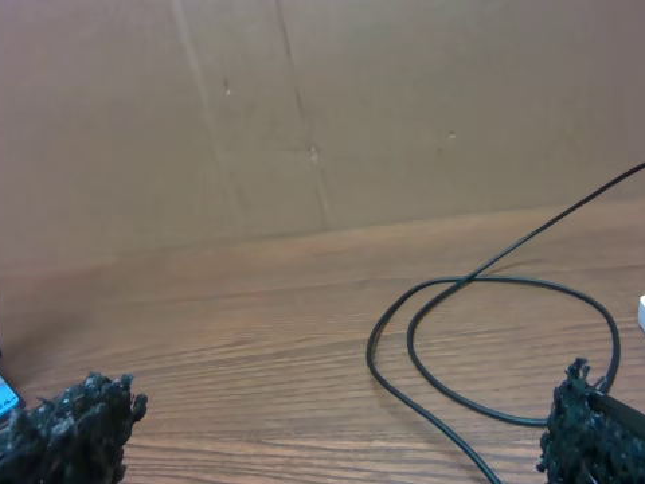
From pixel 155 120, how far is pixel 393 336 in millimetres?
484

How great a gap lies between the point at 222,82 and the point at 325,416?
470 millimetres

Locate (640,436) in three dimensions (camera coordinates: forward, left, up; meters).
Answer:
(0.067, -0.051, -0.031)

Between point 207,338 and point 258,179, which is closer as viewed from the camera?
point 207,338

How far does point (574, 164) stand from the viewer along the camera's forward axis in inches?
21.69

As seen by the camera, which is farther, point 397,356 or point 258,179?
point 258,179

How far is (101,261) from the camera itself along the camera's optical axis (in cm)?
76.4

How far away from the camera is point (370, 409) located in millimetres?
335

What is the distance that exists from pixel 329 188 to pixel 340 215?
44 mm

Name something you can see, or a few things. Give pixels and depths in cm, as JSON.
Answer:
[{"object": "cardboard wall", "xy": [320, 109], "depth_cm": 59.7}]

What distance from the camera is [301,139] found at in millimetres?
620

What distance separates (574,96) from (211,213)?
0.537 m

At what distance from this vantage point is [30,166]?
74.4 centimetres

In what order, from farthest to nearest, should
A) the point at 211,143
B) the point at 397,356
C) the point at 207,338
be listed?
the point at 211,143
the point at 207,338
the point at 397,356

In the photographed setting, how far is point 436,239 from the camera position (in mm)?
562

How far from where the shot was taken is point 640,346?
0.326 metres

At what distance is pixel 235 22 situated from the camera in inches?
22.58

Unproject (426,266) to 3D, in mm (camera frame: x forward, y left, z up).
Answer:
(504, -122, -29)
